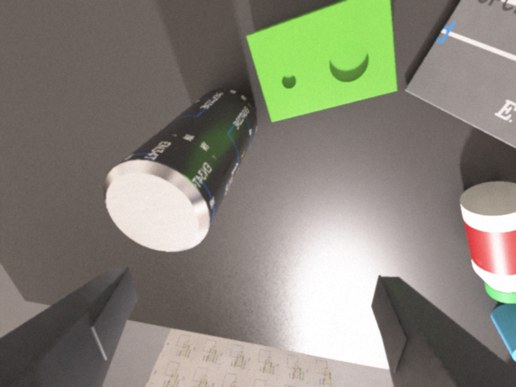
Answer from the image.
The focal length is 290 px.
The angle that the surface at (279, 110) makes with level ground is 0°.
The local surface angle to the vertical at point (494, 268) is 56°.
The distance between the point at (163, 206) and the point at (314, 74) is 0.128 m.
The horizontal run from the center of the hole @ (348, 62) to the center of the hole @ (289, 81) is 0.038 m.
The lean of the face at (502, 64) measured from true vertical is 51°.
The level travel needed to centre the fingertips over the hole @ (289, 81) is 0.041 m.
